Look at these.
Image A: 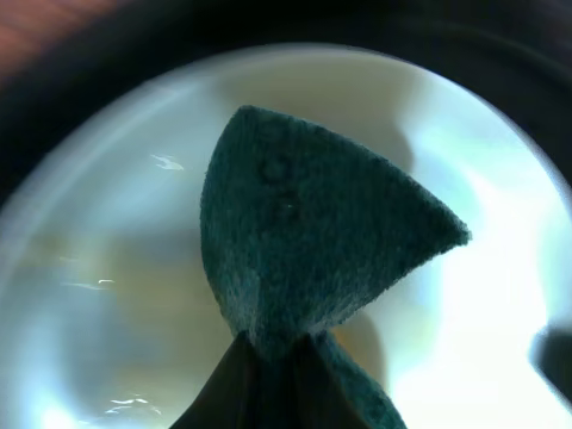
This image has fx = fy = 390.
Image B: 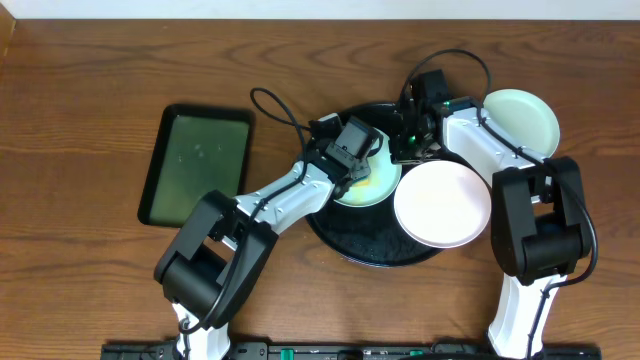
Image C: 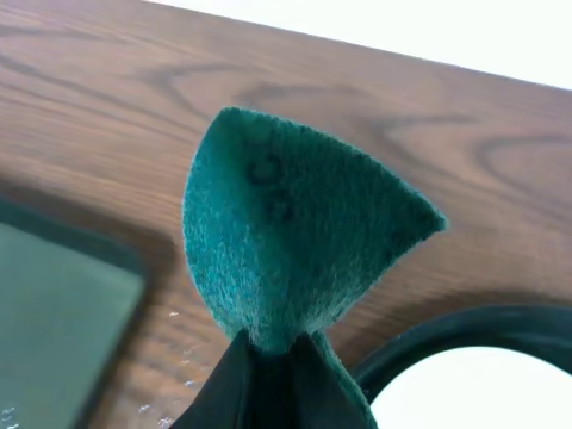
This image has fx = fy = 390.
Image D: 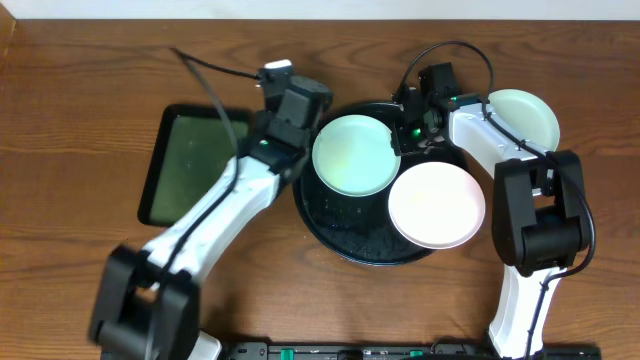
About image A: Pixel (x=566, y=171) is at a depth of 15.4 cm.
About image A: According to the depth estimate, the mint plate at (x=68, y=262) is 10.5 cm from the camera.
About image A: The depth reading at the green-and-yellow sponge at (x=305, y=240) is 8.5 cm.
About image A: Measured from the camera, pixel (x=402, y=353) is 13.1 cm away.
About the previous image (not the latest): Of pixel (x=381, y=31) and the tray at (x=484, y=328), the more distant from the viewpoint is pixel (x=381, y=31).
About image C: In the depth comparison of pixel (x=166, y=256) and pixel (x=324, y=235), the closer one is pixel (x=324, y=235).
